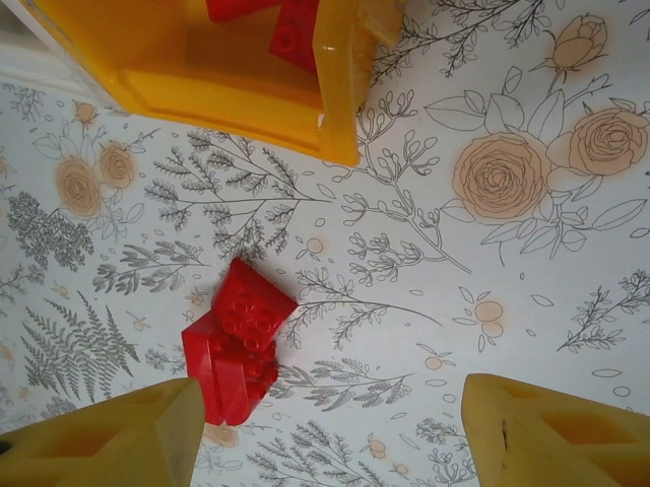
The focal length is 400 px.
- tip-to-orange-yellow bin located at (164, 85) offset: left by 0.070 meters, then up by 0.062 meters, then forward by 0.110 meters
